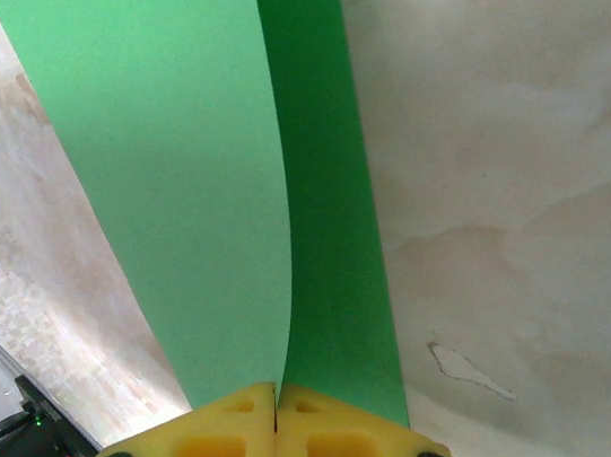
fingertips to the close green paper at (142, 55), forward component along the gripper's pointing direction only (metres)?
Looks like 0.044 m.

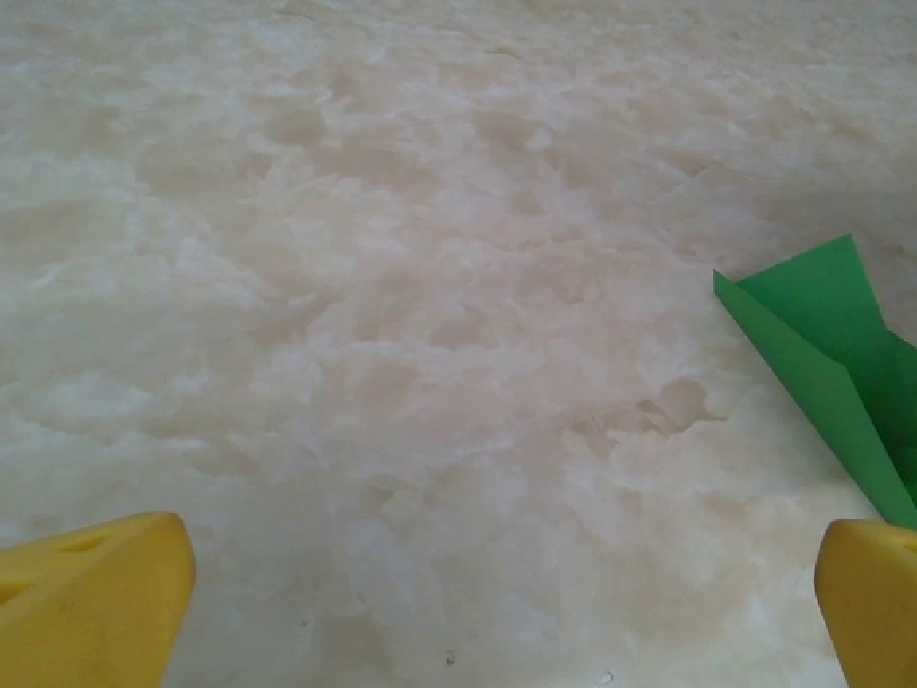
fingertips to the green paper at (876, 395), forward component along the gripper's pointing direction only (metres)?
Looks like 0.192 m.

